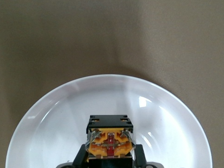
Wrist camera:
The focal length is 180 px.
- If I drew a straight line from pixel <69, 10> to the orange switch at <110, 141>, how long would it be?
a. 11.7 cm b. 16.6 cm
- a
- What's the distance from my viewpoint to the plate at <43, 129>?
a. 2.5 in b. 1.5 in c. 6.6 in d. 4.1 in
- c
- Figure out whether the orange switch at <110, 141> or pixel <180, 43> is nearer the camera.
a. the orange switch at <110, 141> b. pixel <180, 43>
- a
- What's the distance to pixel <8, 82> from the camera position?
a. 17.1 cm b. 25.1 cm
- a
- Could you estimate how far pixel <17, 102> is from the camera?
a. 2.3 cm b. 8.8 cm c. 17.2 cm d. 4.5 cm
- c
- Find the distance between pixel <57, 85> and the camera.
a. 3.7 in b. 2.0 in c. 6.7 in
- c
